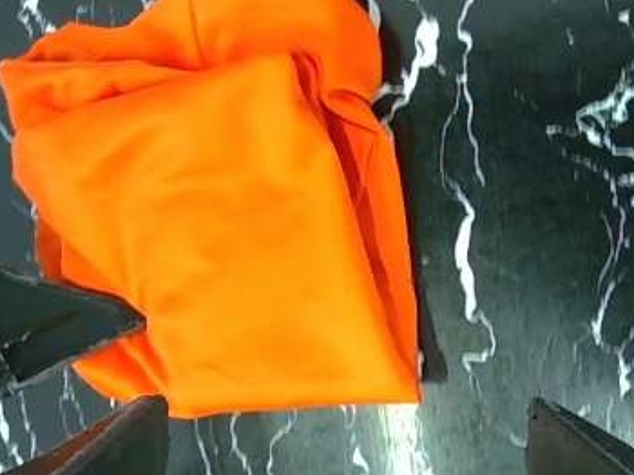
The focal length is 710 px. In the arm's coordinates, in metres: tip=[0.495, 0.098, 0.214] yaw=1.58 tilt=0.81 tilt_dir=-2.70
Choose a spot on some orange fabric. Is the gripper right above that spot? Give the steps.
Orange fabric: at (203, 155)
Spot straight below the gripper: (520, 307)
Offset right in the image ≈ -0.138 m
Offset up in the image ≈ 0.071 m
Image right, in the arm's axes = (cos(yaw), sin(yaw)) = (cos(1.58), sin(1.58)) = (-0.009, 1.000)
Image up, in the arm's axes = (-sin(yaw), cos(yaw)) = (-1.000, -0.009)
Move = offset right × image right + offset up × image up = -0.138 × (-0.009, 1.000) + 0.071 × (-1.000, -0.009) = (-0.070, -0.139) m
New position = tip + move = (0.495, 0.098) + (-0.070, -0.139) = (0.425, -0.041) m
Length of the move = √((-0.070)² + (-0.139)²) = 0.156 m
Lined up (within 0.02 m)? 0.156 ≥ 0.02, so no
